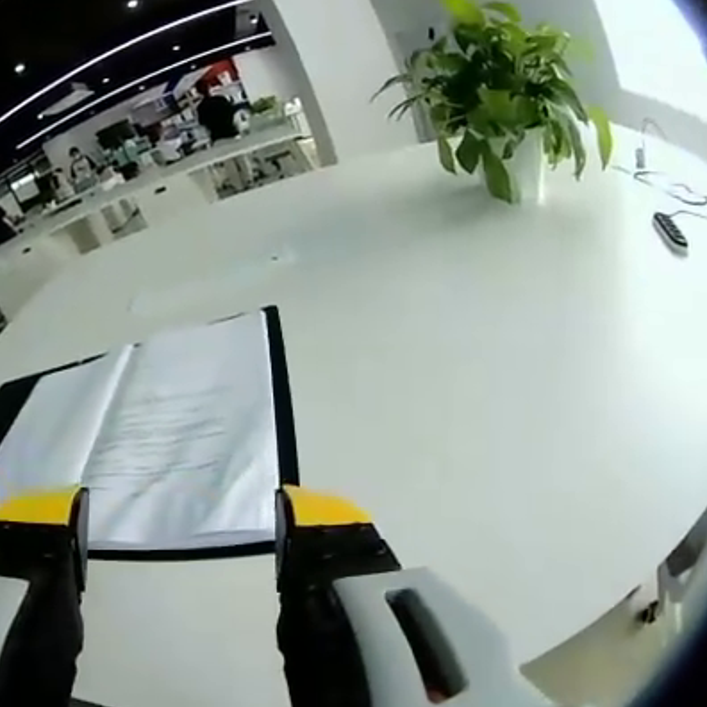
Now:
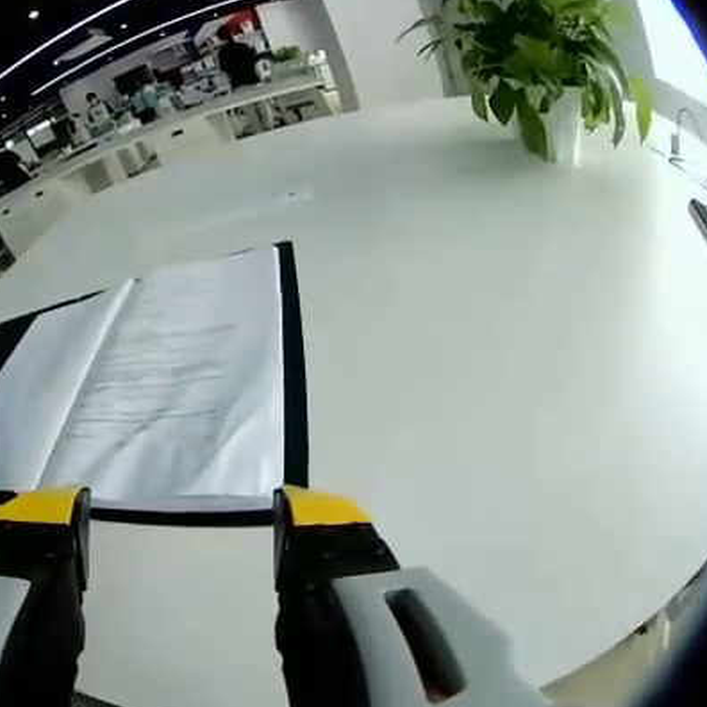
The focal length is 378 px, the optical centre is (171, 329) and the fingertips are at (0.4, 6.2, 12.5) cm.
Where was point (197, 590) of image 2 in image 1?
[211, 611]
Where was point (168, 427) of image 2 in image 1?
[178, 479]
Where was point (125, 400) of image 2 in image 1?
[136, 457]
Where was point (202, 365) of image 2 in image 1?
[205, 423]
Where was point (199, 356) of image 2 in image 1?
[201, 415]
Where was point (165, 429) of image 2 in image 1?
[175, 481]
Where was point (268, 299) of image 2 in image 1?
[259, 360]
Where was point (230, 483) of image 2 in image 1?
[235, 521]
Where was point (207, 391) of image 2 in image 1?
[211, 446]
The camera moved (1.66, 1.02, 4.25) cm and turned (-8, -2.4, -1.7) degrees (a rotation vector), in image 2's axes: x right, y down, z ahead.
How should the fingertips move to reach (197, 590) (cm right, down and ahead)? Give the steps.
Match in image 1: (211, 611)
Lens distortion: too large to triangulate
Estimated depth ≈ 17.0 cm
Right of the camera ≈ 1.4 cm
Down from the camera ≈ 14.2 cm
From the fingertips = (right, down, depth) − fingertips = (1.4, 14.2, 17.0) − (0.4, 6.2, 12.5) = (1.0, 8.0, 4.5) cm
Between the fingers? no
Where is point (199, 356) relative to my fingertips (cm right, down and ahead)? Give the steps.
Match in image 1: (201, 415)
Lens distortion: too large to triangulate
Estimated depth ≈ 31.1 cm
Right of the camera = (x − centre x) × depth ÷ focal length = (199 − 171) × 31.1 ÷ 378 = 2.3 cm
Down from the camera = (y − centre y) × depth ÷ focal length = (356 − 329) × 31.1 ÷ 378 = 2.2 cm
From the fingertips = (right, down, depth) − fingertips = (2.3, 2.2, 31.1) − (0.4, 6.2, 12.5) = (1.9, -4.0, 18.6) cm
Between the fingers? no
